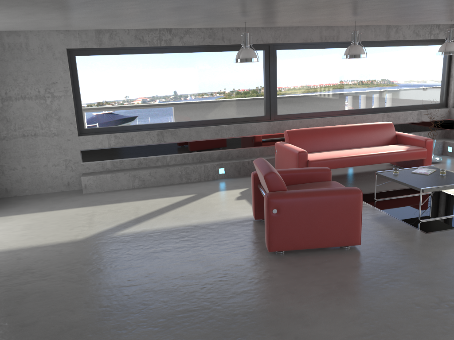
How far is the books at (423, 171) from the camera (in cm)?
569.6
